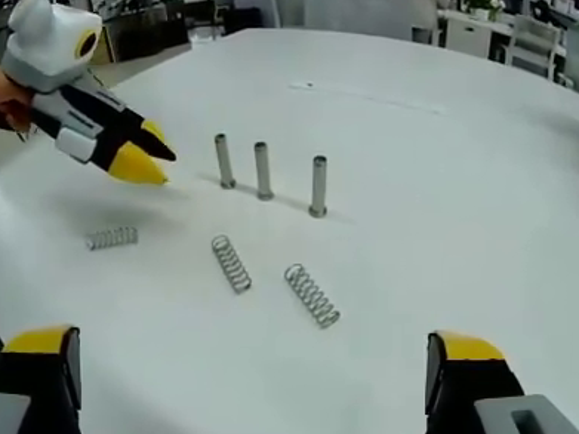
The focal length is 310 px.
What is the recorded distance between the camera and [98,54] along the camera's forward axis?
371.6 cm

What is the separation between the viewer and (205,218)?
0.290 m

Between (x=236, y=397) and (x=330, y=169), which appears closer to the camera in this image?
(x=236, y=397)

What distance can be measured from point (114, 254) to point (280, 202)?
0.167 metres

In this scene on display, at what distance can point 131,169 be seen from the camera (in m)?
0.230

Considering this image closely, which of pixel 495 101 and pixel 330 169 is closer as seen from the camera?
pixel 330 169

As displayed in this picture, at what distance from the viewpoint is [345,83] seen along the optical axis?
0.552m

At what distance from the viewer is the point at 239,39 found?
940 millimetres

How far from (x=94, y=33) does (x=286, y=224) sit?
238 millimetres

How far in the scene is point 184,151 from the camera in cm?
38.1

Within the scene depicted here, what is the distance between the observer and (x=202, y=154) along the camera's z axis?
375 mm

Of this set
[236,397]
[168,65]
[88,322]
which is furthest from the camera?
[168,65]

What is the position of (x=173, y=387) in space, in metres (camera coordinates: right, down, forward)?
(-0.071, 0.112, 0.172)

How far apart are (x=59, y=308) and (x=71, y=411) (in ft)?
0.702

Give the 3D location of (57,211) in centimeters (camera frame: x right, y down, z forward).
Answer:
(-27.5, -0.3, 30.0)

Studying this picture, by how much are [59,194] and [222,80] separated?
1.328ft

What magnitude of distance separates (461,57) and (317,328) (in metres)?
0.986

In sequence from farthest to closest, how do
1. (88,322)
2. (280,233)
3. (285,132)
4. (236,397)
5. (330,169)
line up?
(285,132) → (330,169) → (280,233) → (88,322) → (236,397)

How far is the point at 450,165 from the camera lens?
1.146 feet

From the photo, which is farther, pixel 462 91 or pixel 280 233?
pixel 462 91

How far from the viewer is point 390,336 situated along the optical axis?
0.200 meters

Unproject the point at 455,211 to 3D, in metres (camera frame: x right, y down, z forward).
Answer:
(0.171, -0.004, 0.291)

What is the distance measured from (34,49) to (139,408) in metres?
0.266
